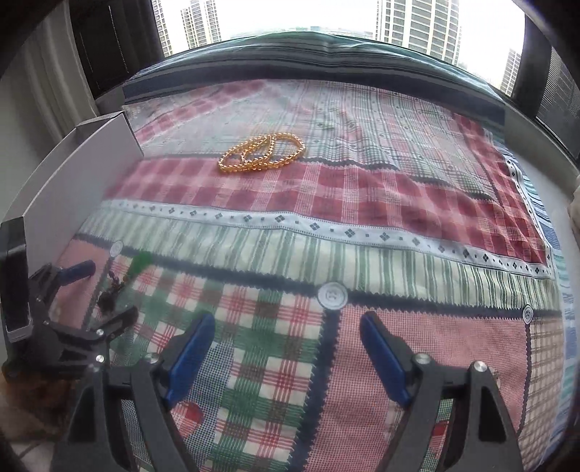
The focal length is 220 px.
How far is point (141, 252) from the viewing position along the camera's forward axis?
204 mm

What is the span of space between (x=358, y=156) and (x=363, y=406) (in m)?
0.27

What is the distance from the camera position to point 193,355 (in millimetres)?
81

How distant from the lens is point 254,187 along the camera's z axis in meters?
0.24

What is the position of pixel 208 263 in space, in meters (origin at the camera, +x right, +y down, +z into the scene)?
(-0.069, 0.011, 0.191)

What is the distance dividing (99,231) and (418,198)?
0.40 meters

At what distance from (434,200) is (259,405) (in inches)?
10.44

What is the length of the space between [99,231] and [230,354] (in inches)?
9.81

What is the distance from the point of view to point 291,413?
4.82 inches

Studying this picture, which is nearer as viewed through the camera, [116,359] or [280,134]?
[116,359]

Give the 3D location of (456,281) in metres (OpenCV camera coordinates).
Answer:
(0.159, 0.029, 0.163)

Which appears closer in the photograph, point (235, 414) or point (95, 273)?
point (235, 414)

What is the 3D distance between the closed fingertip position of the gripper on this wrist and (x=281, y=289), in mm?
42

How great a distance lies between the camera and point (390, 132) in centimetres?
29.5

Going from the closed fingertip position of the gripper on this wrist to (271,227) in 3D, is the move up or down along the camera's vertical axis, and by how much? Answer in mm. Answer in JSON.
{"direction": "up", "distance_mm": 58}

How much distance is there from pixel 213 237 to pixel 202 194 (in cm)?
6.9

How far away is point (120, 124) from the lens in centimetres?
23.7

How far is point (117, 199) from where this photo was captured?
254mm

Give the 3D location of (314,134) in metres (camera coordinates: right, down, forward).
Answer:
(0.040, -0.168, 0.292)

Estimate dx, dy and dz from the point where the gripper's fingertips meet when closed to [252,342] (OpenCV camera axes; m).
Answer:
(-0.026, 0.030, 0.023)

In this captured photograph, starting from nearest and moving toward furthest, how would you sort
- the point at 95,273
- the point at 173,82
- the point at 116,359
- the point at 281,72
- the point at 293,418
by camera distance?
1. the point at 293,418
2. the point at 116,359
3. the point at 95,273
4. the point at 281,72
5. the point at 173,82

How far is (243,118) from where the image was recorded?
338 millimetres

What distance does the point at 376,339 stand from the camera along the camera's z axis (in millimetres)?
87

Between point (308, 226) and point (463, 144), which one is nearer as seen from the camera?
point (308, 226)

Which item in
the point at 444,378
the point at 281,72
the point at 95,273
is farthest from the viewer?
the point at 281,72

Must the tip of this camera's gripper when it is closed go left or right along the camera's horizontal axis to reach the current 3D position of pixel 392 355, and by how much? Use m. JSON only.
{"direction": "right", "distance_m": 0.040}

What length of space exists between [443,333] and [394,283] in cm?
6.3
